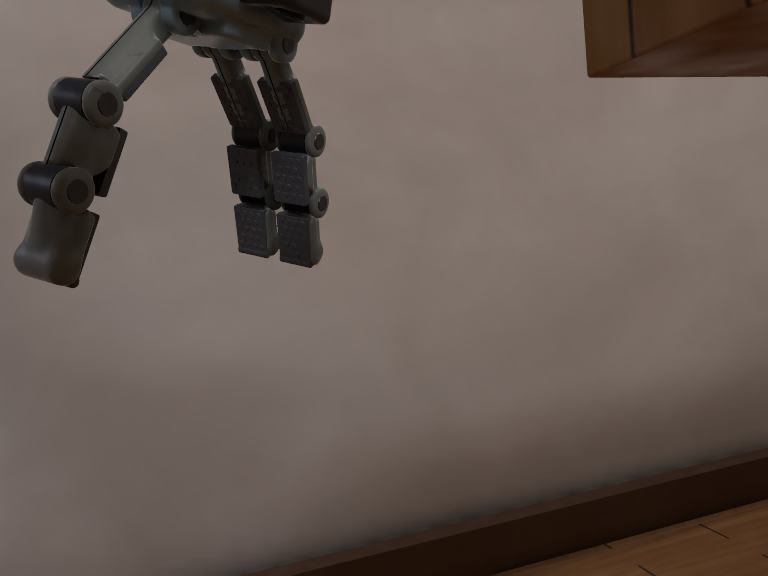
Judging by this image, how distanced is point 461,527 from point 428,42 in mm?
855

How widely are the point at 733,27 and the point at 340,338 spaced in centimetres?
90.5

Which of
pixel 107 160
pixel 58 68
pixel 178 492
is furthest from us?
pixel 178 492

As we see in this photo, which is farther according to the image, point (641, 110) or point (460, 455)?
point (641, 110)

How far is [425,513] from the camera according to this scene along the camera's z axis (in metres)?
1.18

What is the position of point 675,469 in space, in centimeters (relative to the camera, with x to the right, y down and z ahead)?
(60.7, 37.8, 135.7)

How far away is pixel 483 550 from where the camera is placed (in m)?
1.14

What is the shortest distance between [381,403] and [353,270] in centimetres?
23.9

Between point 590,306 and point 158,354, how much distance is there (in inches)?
31.59

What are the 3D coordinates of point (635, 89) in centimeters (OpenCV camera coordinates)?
(49.8, -39.3, 129.1)

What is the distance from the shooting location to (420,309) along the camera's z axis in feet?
3.81

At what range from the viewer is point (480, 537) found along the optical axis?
44.77 inches

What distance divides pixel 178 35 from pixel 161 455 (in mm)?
913

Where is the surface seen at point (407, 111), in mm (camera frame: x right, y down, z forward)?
(41, -309, 1140)

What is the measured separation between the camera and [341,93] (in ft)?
3.61

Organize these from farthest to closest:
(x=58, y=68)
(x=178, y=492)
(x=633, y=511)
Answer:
(x=633, y=511) → (x=178, y=492) → (x=58, y=68)

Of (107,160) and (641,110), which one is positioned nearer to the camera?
(107,160)

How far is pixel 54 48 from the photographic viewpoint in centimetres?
96.1

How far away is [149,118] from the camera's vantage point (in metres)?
1.01

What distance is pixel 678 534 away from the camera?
1.23 m

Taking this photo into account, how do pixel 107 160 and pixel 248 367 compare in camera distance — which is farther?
pixel 248 367

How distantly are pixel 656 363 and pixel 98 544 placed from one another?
1.08m

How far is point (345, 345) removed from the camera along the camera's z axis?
1.12 metres
